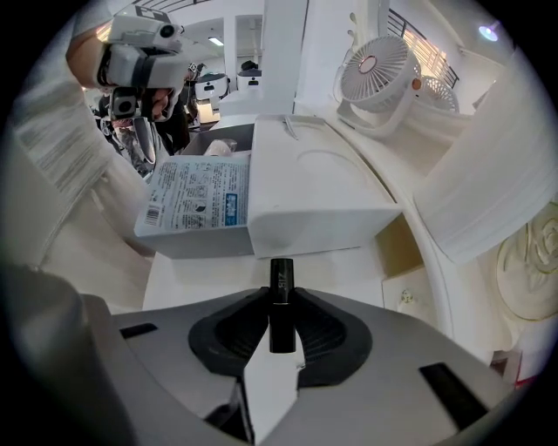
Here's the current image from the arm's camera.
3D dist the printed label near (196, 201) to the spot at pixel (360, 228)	7.0 in
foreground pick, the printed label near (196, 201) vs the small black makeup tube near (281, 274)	the small black makeup tube
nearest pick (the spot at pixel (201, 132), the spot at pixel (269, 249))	the spot at pixel (269, 249)
